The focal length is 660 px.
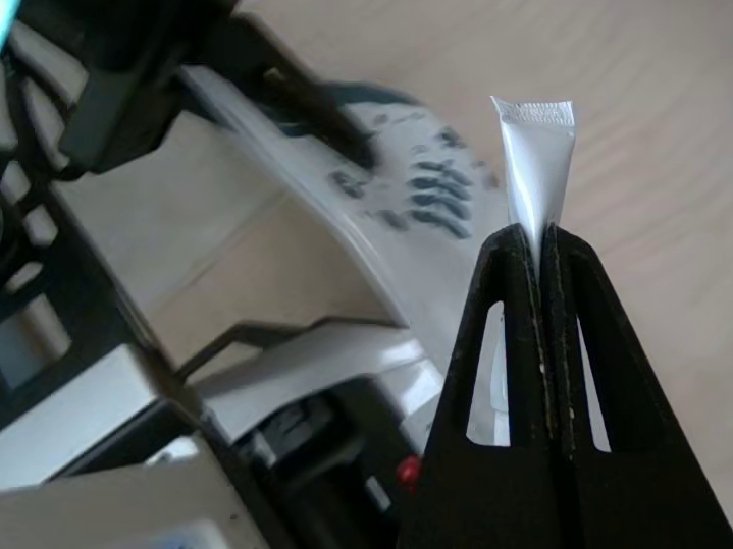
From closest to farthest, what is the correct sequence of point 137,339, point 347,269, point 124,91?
point 124,91, point 137,339, point 347,269

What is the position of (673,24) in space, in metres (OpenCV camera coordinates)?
(0.148, -0.122, 0.297)

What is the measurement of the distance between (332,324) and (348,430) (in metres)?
0.146

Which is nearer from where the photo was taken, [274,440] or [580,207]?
[580,207]

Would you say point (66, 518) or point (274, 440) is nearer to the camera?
point (66, 518)

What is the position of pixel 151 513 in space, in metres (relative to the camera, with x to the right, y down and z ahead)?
(-0.122, 0.139, 0.408)

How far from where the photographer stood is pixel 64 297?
1.881 ft

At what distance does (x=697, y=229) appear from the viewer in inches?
10.71

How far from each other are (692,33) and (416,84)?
138 millimetres

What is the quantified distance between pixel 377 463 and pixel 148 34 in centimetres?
70.3

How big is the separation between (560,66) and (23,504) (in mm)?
323

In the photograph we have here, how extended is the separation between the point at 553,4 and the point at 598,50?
3.6cm

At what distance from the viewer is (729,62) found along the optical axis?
0.284 metres

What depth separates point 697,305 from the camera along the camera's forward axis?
0.869ft

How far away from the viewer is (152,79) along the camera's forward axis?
24.2 centimetres

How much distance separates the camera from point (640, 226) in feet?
0.923

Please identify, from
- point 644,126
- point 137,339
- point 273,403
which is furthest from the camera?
point 273,403

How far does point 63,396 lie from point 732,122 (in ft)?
1.643

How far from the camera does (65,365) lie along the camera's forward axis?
554mm

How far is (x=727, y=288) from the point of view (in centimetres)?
26.2

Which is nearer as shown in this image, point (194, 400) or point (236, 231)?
point (194, 400)

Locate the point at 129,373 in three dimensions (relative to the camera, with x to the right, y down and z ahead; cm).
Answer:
(-17.5, 7.4, 53.3)

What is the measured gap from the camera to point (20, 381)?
0.570 m
